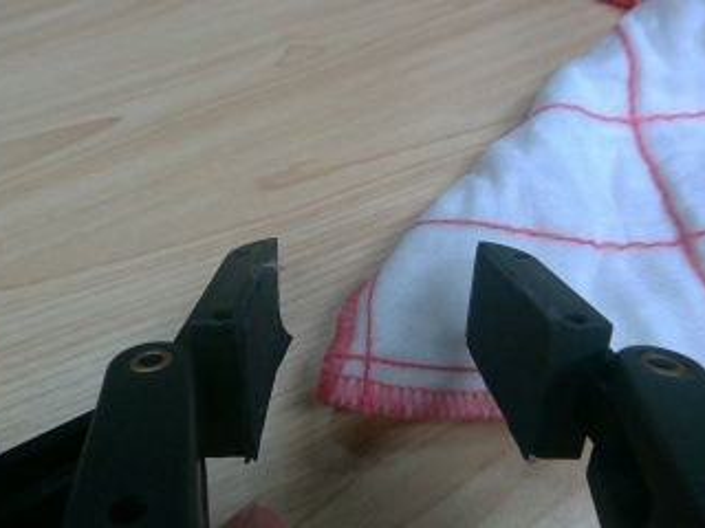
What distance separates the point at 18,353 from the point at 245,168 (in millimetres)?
87

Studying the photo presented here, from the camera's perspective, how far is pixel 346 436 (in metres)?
0.12

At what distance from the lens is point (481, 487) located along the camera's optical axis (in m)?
0.11

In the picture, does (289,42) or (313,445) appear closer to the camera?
(313,445)

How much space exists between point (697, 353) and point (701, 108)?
10.0cm

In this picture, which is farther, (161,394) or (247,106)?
(247,106)

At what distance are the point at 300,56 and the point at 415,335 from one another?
13.3cm

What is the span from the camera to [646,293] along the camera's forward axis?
0.14m

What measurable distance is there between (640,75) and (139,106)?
19.2 centimetres

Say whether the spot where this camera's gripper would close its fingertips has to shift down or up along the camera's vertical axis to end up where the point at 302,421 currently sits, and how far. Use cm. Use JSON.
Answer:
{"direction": "down", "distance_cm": 3.2}

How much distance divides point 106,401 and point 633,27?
23.6 centimetres

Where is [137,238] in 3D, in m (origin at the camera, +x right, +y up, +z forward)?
(-0.067, 0.008, 0.146)

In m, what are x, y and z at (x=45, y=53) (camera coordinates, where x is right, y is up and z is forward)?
(-0.128, 0.088, 0.193)

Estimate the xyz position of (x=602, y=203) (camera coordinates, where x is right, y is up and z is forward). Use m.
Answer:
(0.080, 0.019, 0.156)

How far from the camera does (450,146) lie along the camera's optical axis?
16.8cm

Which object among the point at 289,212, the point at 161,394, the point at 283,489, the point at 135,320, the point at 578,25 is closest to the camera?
the point at 161,394

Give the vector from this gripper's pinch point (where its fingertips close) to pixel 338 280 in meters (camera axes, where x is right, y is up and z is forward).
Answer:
(-0.009, 0.003, 0.026)

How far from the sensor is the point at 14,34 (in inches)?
7.86

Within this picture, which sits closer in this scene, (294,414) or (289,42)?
(294,414)

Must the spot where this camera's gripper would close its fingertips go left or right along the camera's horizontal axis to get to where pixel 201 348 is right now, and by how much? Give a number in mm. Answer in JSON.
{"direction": "left", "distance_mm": 28}

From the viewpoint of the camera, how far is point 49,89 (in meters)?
0.18

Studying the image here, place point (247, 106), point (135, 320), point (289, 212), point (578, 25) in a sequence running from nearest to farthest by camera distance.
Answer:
point (135, 320)
point (289, 212)
point (247, 106)
point (578, 25)

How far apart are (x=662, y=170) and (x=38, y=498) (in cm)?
18.8

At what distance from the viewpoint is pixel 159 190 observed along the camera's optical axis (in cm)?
15.6

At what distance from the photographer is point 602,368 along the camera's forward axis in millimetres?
74

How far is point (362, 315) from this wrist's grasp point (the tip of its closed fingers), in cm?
1.6

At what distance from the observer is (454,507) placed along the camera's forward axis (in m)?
0.11
